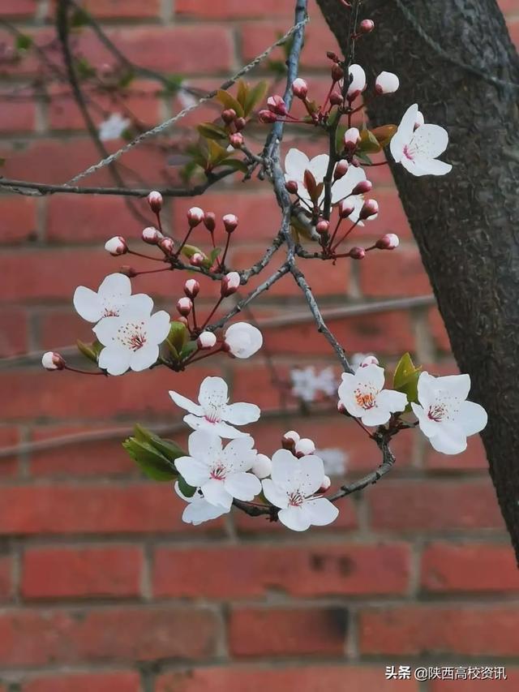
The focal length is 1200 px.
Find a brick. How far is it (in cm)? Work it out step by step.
Location: (280, 570)
Edge pixels: (156, 573), (406, 568)
Span in pixels = sqrt((406 - 156)^2 + (573 - 568)^2) = 250 px
True span: about 23.8 cm
Distance = focal length * true span / span in pixels = 1200 * 23.8 / 250 = 114.2 cm
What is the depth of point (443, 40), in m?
0.71
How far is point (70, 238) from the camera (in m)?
1.18
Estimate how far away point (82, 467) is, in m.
1.16
